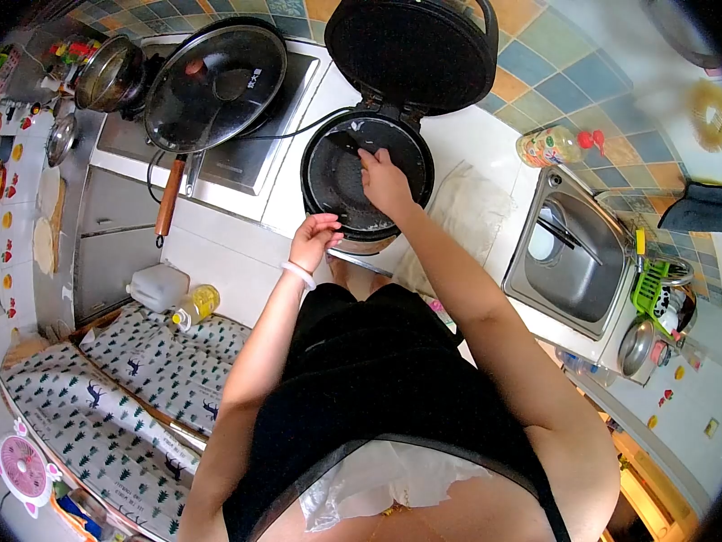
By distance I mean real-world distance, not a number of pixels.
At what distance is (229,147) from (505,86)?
25.09 inches

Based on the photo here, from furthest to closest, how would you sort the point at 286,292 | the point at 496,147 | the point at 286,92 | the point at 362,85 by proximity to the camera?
the point at 496,147
the point at 286,92
the point at 362,85
the point at 286,292

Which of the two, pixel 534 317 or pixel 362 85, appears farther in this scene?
pixel 534 317

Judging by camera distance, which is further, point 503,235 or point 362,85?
point 503,235

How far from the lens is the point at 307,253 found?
0.431 m

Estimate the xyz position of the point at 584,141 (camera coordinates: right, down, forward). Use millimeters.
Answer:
(450, -262, 375)

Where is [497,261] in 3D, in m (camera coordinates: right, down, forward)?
(0.342, -0.025, 0.640)

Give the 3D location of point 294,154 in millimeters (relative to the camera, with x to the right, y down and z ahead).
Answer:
(-152, -270, 590)

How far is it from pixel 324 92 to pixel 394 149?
229 millimetres

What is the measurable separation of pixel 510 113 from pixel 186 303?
1.373 m

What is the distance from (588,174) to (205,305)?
5.161 feet

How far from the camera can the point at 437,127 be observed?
24.92 inches

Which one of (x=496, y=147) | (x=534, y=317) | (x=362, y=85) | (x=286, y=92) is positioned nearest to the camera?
(x=362, y=85)

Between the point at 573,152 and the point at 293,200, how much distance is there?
651 mm

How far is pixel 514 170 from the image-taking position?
0.610 m

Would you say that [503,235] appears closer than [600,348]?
Yes

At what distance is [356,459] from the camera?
0.171 m

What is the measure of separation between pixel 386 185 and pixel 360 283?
2.836 feet

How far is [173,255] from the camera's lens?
4.032ft

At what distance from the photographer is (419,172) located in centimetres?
55.9

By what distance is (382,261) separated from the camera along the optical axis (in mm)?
639

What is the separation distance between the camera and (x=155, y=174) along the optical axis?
560 millimetres

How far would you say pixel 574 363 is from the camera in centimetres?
121.6
